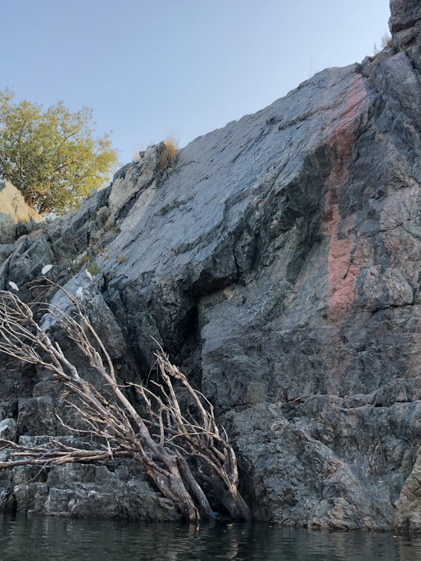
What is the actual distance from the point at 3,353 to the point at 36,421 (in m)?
3.71

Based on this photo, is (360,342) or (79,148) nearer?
(360,342)

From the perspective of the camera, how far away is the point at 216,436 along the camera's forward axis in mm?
13054

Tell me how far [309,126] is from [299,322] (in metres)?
6.48

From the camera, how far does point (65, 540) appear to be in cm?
978

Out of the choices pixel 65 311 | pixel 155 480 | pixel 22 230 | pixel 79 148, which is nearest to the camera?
pixel 155 480

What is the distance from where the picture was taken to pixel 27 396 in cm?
1866

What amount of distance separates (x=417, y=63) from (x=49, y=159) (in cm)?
2336

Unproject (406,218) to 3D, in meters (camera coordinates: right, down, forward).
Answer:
(4.44, -1.41, 14.18)

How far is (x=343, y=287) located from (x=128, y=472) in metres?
6.46

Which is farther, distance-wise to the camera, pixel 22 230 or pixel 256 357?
pixel 22 230

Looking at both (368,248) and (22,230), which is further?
(22,230)

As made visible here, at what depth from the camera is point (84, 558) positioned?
8.10 metres

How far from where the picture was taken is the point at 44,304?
21326 mm

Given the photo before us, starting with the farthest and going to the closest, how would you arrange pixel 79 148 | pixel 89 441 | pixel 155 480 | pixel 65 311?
1. pixel 79 148
2. pixel 65 311
3. pixel 89 441
4. pixel 155 480

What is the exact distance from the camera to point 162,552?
8656mm

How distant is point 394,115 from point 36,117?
82.0 ft

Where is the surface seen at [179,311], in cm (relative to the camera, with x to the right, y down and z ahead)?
(-84, 83, 1706)

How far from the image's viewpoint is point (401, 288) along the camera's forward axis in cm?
1350

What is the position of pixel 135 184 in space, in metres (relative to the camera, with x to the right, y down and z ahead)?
(-2.99, -3.86, 24.60)

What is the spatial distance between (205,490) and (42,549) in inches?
246

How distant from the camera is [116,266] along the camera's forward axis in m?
20.3

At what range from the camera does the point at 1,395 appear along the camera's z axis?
19875 millimetres
